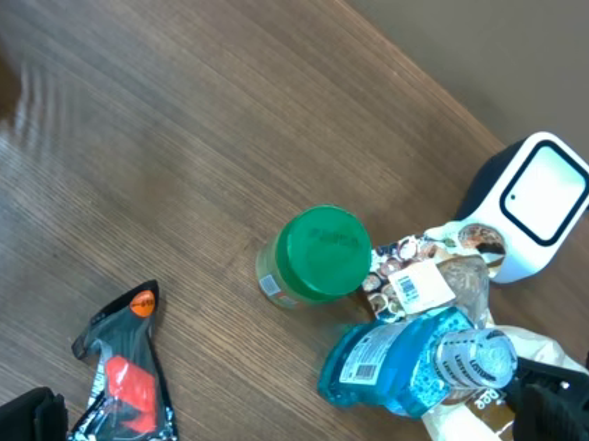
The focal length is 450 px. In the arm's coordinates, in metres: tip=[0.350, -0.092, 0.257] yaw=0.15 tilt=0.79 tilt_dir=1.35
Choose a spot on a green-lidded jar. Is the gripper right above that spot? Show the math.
Green-lidded jar: pixel (311, 264)
Going straight down, the gripper lands at: (163, 384)
Gap right in the picture ≈ 0.085 m
Gap up in the picture ≈ 0.081 m
Picture right, in the arm's axes = (cos(yaw), sin(yaw)) = (cos(0.15), sin(0.15)) = (0.989, 0.149)
Picture up, in the arm's axes = (-sin(yaw), cos(yaw)) = (-0.149, 0.989)
Move = gap right × picture right + gap up × picture up = 0.085 × (0.989, 0.149) + 0.081 × (-0.149, 0.989) = (0.072, 0.093) m
Goal = tip + move = (0.350, -0.092) + (0.072, 0.093) = (0.422, 0.001) m
Length of the move = √(0.072² + 0.093²) = 0.118 m
Lined up (within 0.02 m)? 0.118 ≥ 0.02, so no
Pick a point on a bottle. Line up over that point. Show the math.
Bottle: pixel (398, 363)
Going straight down, the gripper lands at: (163, 384)
Gap right in the picture ≈ 0.129 m
Gap up in the picture ≈ 0.015 m
Picture right, in the arm's axes = (cos(yaw), sin(yaw)) = (cos(0.15), sin(0.15)) = (0.989, 0.149)
Picture up, in the arm's axes = (-sin(yaw), cos(yaw)) = (-0.149, 0.989)
Move = gap right × picture right + gap up × picture up = 0.129 × (0.989, 0.149) + 0.015 × (-0.149, 0.989) = (0.125, 0.034) m
Goal = tip + move = (0.350, -0.092) + (0.125, 0.034) = (0.475, -0.058) m
Length of the move = √(0.125² + 0.034²) = 0.130 m
Lined up to begin with (within 0.02 m)? 0.130 ≥ 0.02, so no
